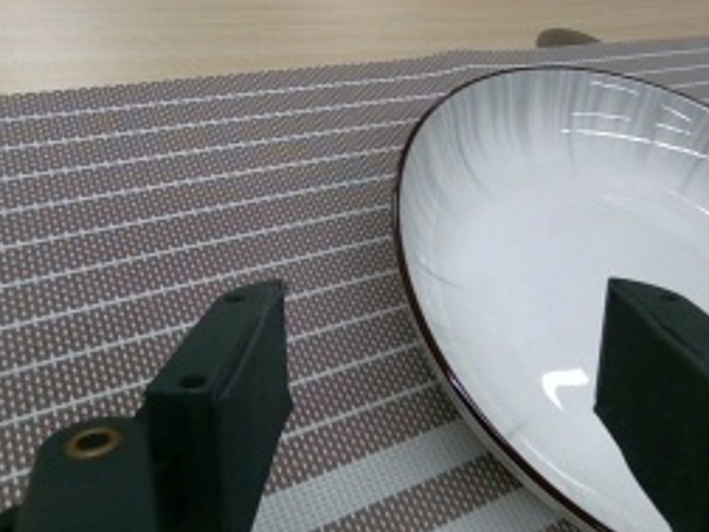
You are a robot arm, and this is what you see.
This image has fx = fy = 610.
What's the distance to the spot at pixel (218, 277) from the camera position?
0.177 m
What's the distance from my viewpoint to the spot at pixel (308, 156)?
0.215 m
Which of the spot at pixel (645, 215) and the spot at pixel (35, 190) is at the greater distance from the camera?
the spot at pixel (645, 215)
